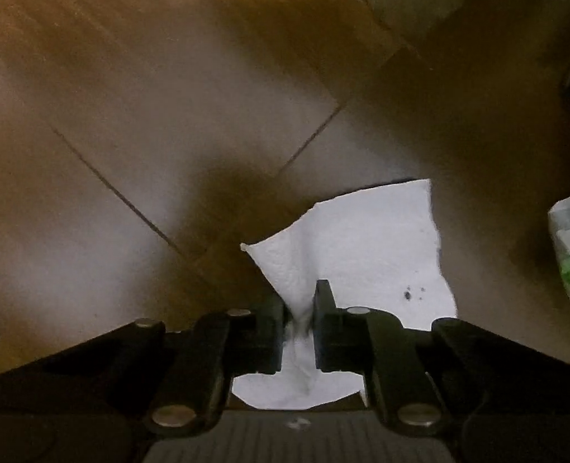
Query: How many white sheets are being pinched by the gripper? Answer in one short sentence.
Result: The gripper is pinching one white sheet.
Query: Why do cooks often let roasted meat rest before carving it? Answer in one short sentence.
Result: Resting helps the meat hold on to more of its juices when it is cut.
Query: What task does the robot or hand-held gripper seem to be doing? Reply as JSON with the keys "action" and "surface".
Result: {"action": "grasping a thin white sheet that looks like a napkin or tissue", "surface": "brown wood-look surface"}
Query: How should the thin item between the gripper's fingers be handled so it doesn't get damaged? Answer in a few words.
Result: Lift gently to avoid tearing
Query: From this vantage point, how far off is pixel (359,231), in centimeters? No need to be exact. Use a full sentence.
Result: From where the picture was taken, pixel (359,231) is about 18 cm away.
